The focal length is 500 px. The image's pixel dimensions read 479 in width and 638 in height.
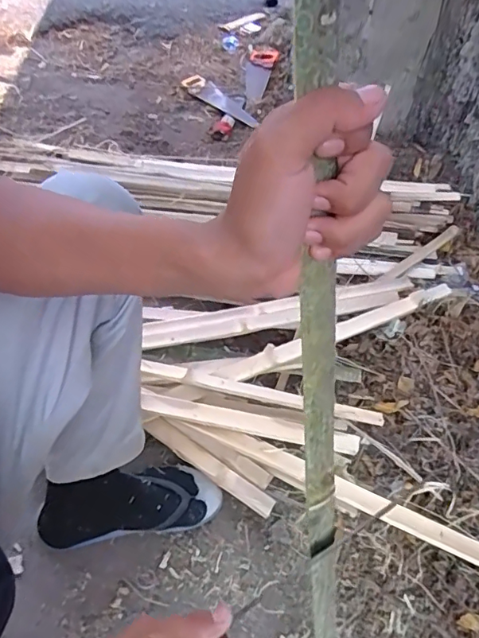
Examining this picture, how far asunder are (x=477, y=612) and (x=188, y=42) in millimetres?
2201

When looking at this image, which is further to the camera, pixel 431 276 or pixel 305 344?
pixel 431 276

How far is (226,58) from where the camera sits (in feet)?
6.646

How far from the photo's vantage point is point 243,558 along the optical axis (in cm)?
72.2

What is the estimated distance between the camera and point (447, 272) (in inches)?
42.67

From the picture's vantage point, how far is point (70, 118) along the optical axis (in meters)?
1.661

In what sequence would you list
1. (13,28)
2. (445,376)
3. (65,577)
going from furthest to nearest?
(13,28), (445,376), (65,577)

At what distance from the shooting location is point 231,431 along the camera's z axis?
0.767 metres

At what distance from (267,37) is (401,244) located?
1.523 meters

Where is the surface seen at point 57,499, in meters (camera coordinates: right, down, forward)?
(-0.234, 0.232, 0.640)

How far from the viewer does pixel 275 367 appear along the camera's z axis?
874mm

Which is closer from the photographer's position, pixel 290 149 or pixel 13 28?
pixel 290 149

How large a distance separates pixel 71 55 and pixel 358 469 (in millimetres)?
1987

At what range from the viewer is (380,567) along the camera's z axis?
2.339 feet

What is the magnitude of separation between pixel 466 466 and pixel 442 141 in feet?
3.066

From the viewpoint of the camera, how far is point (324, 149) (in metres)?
0.248

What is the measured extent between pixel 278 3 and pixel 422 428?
7.417 feet

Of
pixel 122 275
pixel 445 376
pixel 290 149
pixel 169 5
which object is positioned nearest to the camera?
pixel 290 149

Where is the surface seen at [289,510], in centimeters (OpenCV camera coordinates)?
(7.7, 29.7, 77.1)

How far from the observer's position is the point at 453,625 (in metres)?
0.644

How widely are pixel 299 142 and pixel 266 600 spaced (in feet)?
2.161

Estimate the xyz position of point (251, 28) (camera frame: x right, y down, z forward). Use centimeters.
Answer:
(5.1, -129.5, 221.4)

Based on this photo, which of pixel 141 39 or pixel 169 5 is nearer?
pixel 141 39
